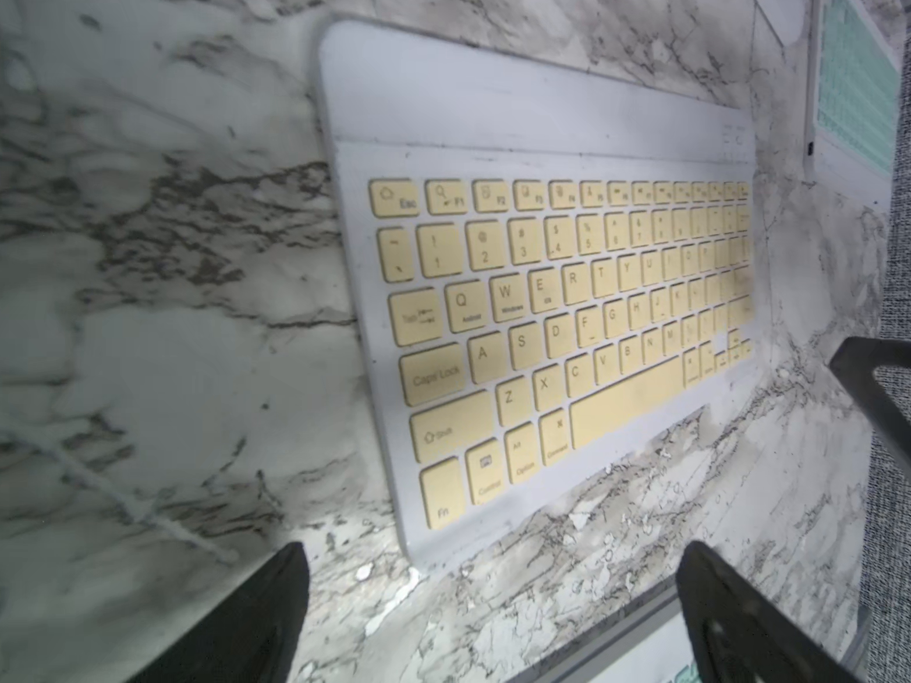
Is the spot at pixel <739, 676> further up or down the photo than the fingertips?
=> Down
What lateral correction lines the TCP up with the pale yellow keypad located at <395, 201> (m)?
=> Left 0.026 meters
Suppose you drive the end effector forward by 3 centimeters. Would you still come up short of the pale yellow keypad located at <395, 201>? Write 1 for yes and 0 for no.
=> 1
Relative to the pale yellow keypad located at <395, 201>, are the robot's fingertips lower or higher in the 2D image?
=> Lower
